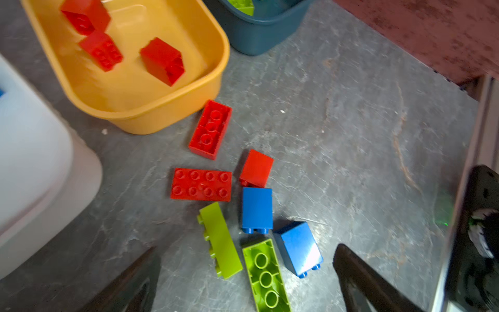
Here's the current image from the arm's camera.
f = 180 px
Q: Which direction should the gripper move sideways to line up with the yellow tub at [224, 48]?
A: Left.
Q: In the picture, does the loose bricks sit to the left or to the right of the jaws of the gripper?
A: Right.
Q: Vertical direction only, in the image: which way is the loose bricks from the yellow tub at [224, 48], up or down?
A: Down.
